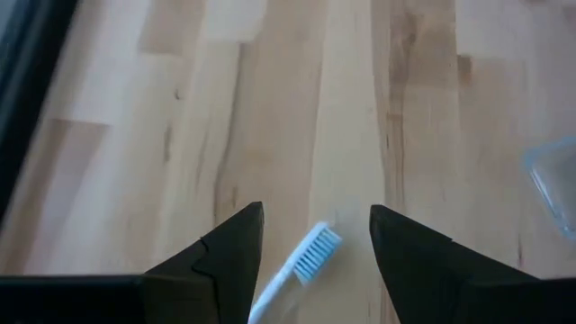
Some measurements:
| gripper-frame in-plane fingertip move to the blue-and-white toothbrush at pixel (309, 257) (millimeters; count right and down as positive) | (-1, +42) |
